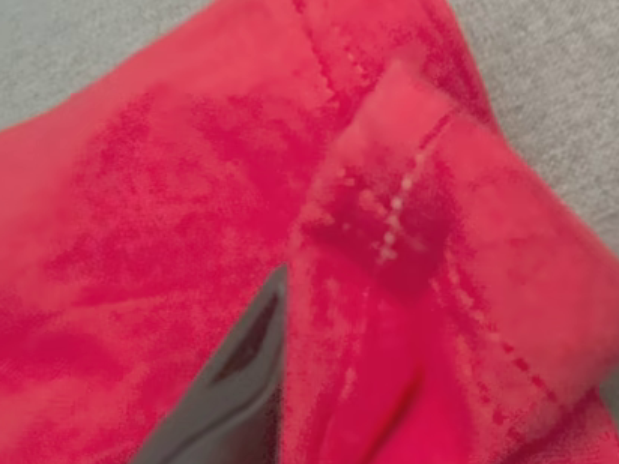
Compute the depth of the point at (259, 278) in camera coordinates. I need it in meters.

That's 0.107 metres.

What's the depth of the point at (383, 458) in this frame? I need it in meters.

Close to 0.085 metres.

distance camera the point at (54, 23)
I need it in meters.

About 0.230 metres.

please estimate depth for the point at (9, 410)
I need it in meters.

About 0.112 metres.

